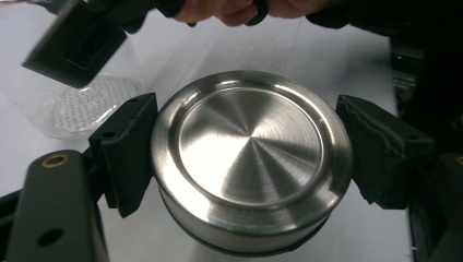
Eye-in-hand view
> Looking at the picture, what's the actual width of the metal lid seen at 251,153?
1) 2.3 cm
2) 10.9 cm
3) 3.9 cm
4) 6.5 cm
4
